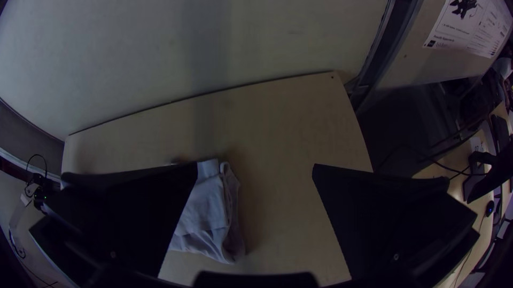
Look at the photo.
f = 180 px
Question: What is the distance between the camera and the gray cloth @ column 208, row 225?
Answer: Approx. 33 cm.

